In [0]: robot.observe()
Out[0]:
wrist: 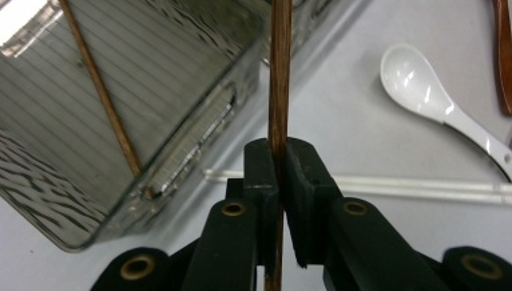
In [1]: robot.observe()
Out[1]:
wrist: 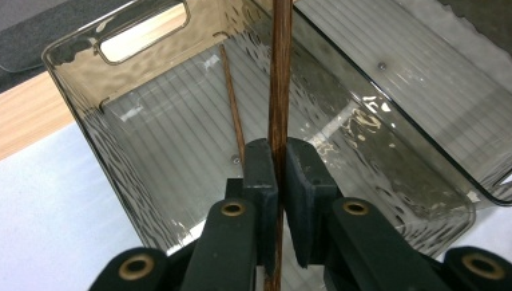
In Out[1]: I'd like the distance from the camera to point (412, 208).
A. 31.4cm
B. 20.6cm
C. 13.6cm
B.
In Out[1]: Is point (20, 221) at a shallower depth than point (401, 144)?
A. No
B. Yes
A.
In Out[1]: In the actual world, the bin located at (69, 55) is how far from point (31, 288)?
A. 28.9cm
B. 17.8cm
B.
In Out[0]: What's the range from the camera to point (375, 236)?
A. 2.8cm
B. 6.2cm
B.
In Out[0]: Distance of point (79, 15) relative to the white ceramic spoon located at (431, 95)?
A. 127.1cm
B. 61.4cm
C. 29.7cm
C.
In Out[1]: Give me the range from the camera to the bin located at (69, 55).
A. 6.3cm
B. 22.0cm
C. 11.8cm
B.
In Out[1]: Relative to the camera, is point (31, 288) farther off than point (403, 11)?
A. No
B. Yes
A.
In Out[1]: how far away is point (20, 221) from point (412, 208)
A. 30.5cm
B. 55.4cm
A.
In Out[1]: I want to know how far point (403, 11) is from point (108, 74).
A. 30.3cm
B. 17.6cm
A.
